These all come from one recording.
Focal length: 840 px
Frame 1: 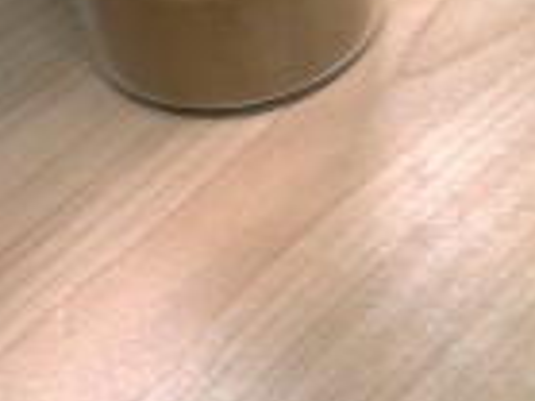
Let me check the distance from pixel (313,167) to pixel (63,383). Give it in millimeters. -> About 52 mm
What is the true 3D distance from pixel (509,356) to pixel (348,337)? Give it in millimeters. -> About 19 mm
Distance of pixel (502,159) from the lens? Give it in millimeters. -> About 134 mm
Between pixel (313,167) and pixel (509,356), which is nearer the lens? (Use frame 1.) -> Pixel (509,356)
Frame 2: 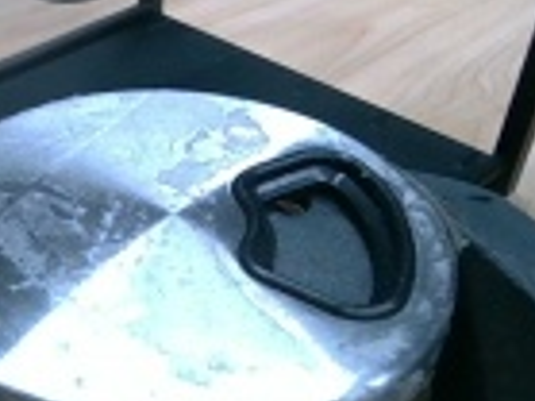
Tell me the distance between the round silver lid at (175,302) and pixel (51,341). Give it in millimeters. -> About 12 mm
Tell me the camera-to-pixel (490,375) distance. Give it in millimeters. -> About 87 mm
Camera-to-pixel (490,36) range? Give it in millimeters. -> About 417 mm
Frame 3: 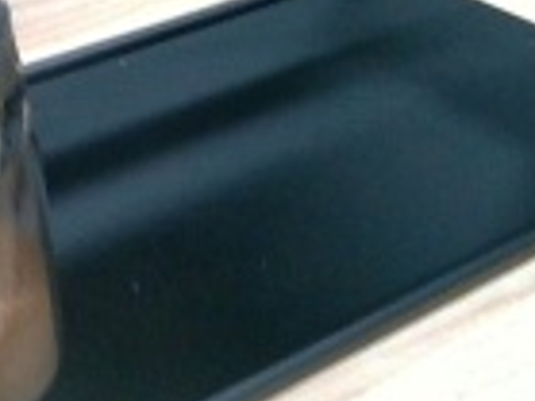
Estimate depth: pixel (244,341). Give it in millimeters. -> About 216 mm
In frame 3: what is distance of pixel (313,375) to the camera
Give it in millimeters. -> About 209 mm
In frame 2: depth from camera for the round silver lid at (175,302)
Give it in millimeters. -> About 76 mm
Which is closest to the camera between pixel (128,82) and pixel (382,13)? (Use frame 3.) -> Pixel (128,82)
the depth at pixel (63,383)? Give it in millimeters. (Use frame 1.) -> About 113 mm
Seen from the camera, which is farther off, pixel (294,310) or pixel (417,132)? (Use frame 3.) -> Pixel (417,132)
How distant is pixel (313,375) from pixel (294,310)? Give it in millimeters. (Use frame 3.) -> About 23 mm
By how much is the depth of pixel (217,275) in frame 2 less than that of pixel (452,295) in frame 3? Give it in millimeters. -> 159 mm
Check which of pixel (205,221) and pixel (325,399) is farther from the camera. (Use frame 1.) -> Pixel (205,221)
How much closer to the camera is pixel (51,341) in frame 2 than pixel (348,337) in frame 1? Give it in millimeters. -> 44 mm
